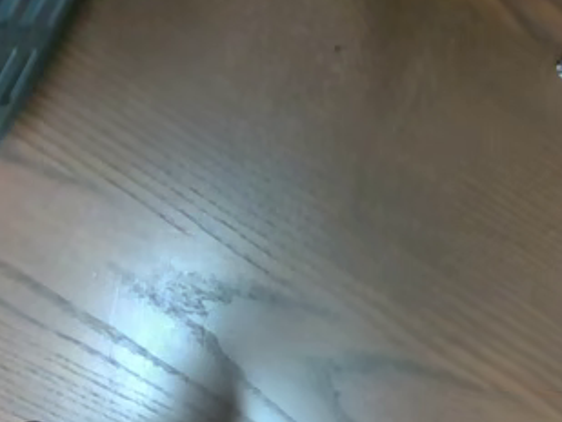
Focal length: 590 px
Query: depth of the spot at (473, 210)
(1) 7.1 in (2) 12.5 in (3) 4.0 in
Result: 2
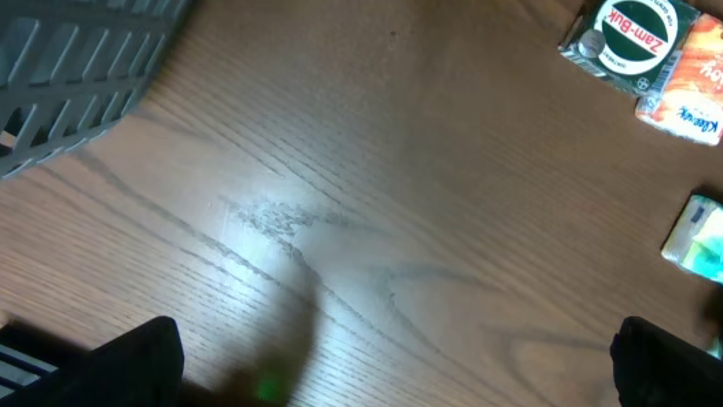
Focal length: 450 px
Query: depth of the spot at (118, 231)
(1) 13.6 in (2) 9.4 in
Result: 1
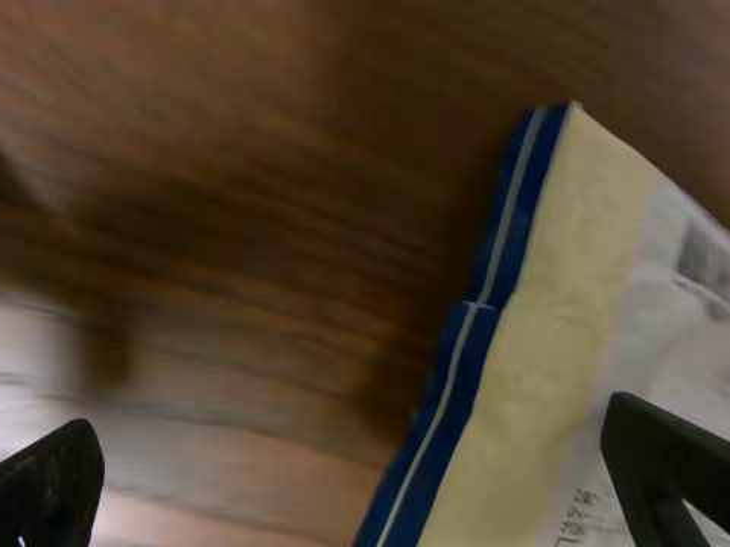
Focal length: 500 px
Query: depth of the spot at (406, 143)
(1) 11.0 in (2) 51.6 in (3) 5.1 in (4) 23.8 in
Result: 3
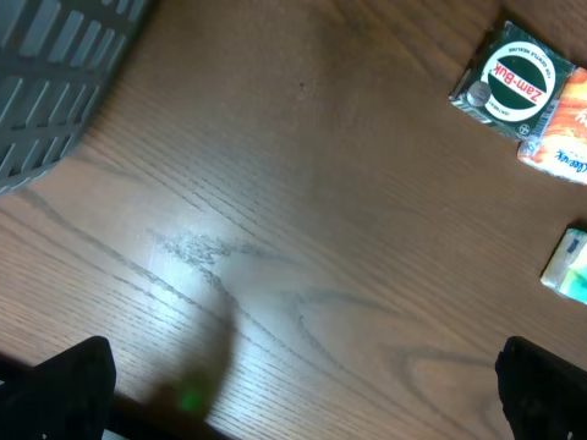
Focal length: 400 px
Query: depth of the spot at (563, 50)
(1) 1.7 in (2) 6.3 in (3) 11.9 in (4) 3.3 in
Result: 3
